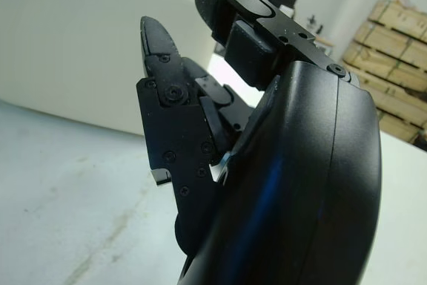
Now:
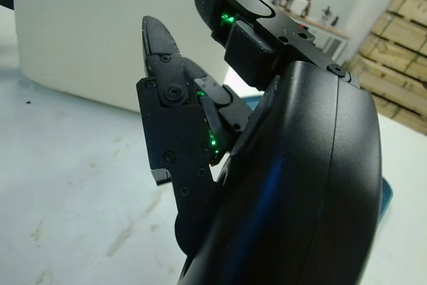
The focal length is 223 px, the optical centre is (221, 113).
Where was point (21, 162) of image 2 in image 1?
out of view
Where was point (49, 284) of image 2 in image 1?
out of view
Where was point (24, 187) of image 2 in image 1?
out of view
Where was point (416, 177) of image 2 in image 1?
[399, 186]
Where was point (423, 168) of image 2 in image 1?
[406, 177]
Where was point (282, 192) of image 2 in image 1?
on the gripper
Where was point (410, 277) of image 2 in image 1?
out of view
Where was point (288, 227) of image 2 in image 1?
on the gripper
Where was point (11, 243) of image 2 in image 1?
out of view
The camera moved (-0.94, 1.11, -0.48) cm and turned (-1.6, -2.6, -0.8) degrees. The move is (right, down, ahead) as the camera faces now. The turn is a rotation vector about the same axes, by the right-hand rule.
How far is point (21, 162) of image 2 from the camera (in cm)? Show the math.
Same point in image 1: out of view, so can't triangulate
Depth by eye ≈ 17.8 cm
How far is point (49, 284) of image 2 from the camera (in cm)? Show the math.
Same point in image 1: out of view, so can't triangulate
Depth by eye ≈ 12.5 cm
